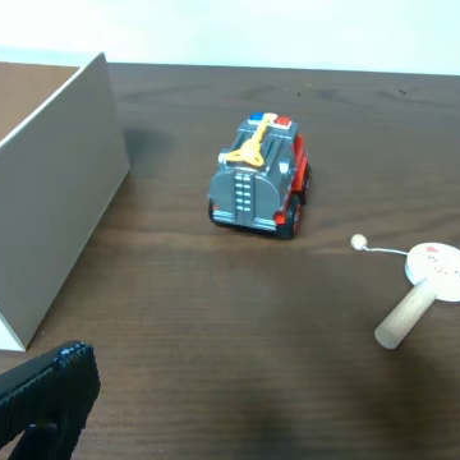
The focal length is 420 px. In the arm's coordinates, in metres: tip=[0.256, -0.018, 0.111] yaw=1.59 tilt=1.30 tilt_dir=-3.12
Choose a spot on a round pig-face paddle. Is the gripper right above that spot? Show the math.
Round pig-face paddle: pixel (442, 272)
Going straight down, the gripper lands: below the picture
Offset right in the picture ≈ 0.102 m
Offset up in the picture ≈ 0.140 m
Picture right, in the arm's axes = (cos(yaw), sin(yaw)) = (cos(1.59), sin(1.59)) = (-0.019, 1.000)
Picture up, in the arm's axes = (-sin(yaw), cos(yaw)) = (-1.000, -0.019)
Move = offset right · picture right + offset up · picture up = 0.102 · (-0.019, 1.000) + 0.140 · (-1.000, -0.019) = (-0.142, 0.099) m
Goal = tip + move = (0.256, -0.018) + (-0.142, 0.099) = (0.114, 0.081) m
Distance to move = √((-0.142)² + 0.099²) = 0.173 m
Lined up (within 0.02 m)? 0.173 ≥ 0.02, so no
